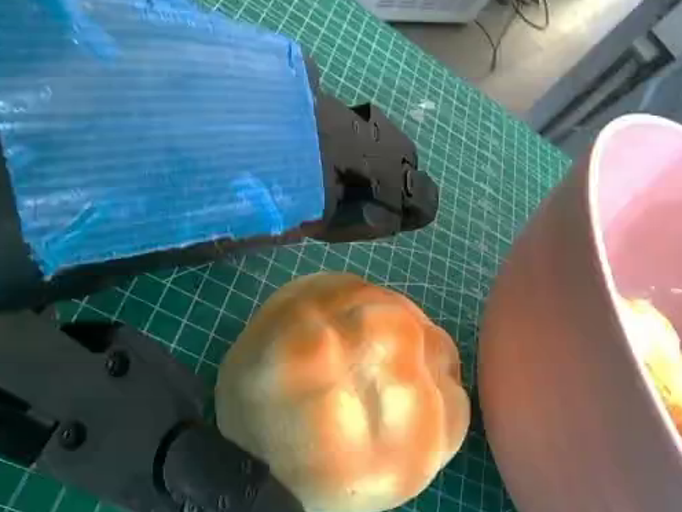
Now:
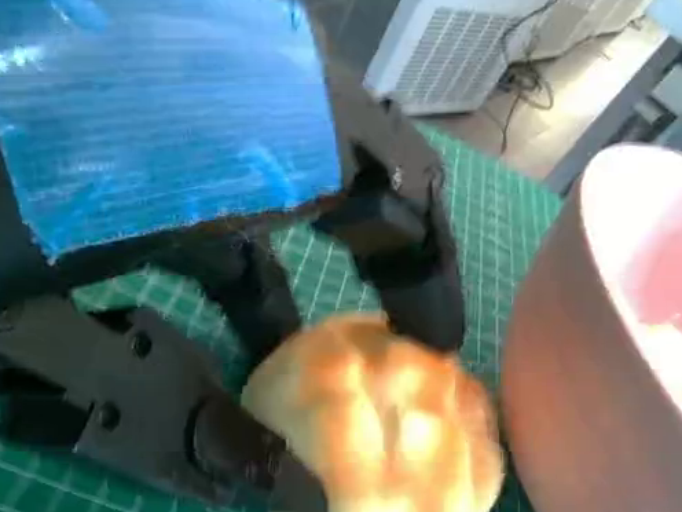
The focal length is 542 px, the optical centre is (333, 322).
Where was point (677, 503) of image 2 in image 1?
[643, 495]
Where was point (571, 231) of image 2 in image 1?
[578, 217]
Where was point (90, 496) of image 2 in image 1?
hidden
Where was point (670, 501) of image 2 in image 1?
[636, 493]
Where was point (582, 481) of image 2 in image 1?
[555, 460]
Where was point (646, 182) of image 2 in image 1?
[649, 155]
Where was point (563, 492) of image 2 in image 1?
[534, 466]
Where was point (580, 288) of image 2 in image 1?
[581, 280]
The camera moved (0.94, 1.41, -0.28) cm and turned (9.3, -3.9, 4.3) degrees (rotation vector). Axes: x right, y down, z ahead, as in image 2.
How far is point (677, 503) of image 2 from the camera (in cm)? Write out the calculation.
In image 1: (643, 495)
Lens distortion: small
Corrected for the turn = (643, 495) rotated by (-9.3, 3.9, -4.3) degrees = (735, 580)
Shift in y = 580 − 503 = 77 px
Pixels from centre = 580 − 322 = 258 px
Depth = (focal length × move down − pixels from centre × move ahead) ÷ shift = (542 × 1.41 − 258 × (-0.28)) ÷ 77 = (764.22 − (-72.24)) ÷ 77 = 836.46 ÷ 77 = 10.9 cm
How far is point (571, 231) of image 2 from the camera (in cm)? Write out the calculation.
In image 1: (578, 217)
Lens distortion: small
Corrected for the turn = (578, 217) rotated by (-9.3, 3.9, -4.3) degrees = (613, 285)
Shift in y = 285 − 231 = 54 px
Pixels from centre = 285 − 322 = -37 px
Depth = (focal length × move down − pixels from centre × move ahead) ÷ shift = (542 × 1.41 − (-37) × (-0.28)) ÷ 54 = (764.22 − 10.36) ÷ 54 = 753.86 ÷ 54 = 14.0 cm
